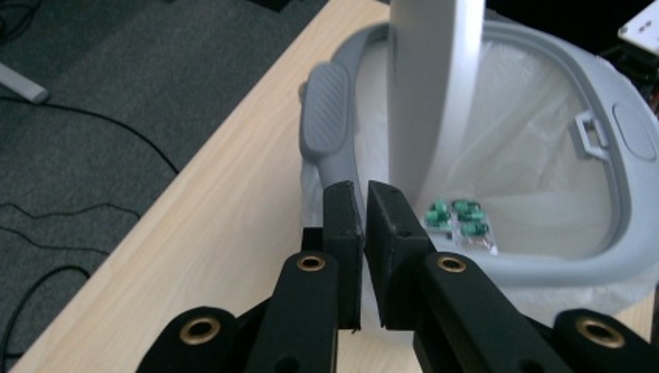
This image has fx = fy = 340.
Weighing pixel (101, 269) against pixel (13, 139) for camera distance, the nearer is pixel (101, 269).
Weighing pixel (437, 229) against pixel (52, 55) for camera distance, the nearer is pixel (437, 229).
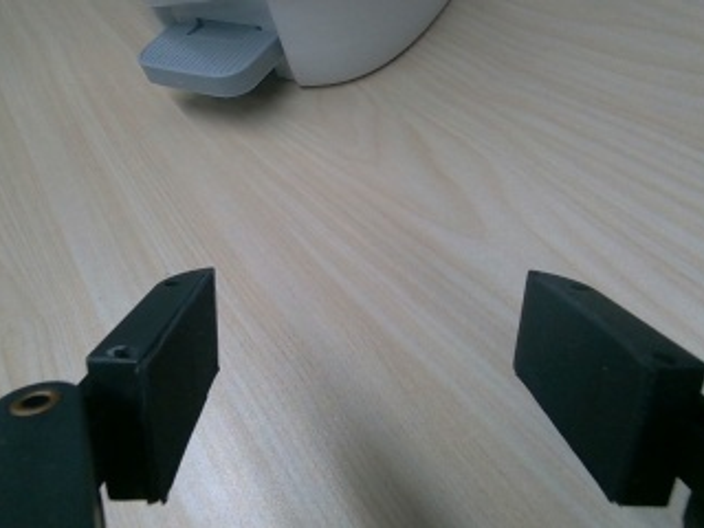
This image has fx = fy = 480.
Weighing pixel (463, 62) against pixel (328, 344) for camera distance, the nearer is pixel (328, 344).
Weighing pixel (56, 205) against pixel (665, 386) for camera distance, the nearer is pixel (665, 386).
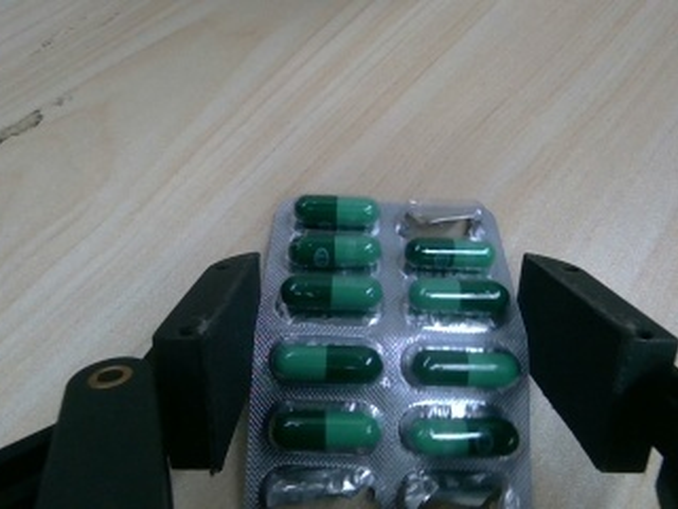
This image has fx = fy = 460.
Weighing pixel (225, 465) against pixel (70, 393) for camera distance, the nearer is pixel (70, 393).
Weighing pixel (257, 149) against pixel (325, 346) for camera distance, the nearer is pixel (325, 346).
